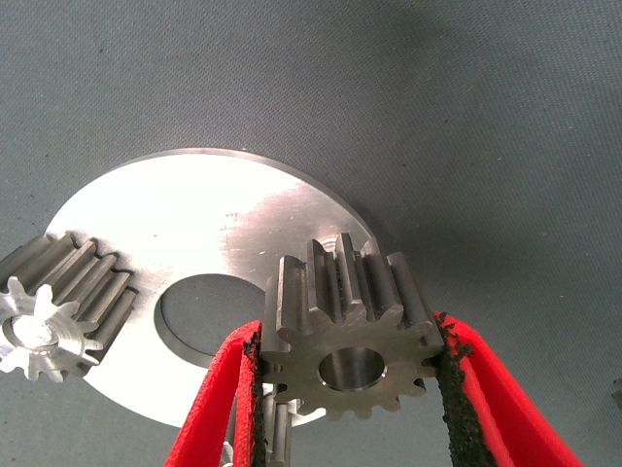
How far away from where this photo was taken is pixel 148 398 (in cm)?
16.6

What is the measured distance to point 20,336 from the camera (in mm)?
112

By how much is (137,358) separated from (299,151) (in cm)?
11.0

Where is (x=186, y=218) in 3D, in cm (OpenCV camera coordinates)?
(-4.3, -0.3, 12.3)

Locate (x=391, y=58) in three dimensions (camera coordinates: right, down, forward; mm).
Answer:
(22, -50, 109)

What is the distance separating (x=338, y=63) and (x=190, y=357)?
0.423 ft

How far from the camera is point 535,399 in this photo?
18.1cm

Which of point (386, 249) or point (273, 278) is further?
point (386, 249)

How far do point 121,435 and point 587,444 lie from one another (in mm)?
245

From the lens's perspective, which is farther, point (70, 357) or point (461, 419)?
point (70, 357)

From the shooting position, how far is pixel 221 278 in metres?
0.14

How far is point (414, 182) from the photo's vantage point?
127 mm

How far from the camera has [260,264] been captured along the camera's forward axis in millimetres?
132

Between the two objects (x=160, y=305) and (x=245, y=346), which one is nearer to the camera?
(x=245, y=346)

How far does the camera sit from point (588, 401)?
7.23 inches

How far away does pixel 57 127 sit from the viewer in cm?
11.5

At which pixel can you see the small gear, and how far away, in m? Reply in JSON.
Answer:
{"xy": [352, 341], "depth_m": 0.079}
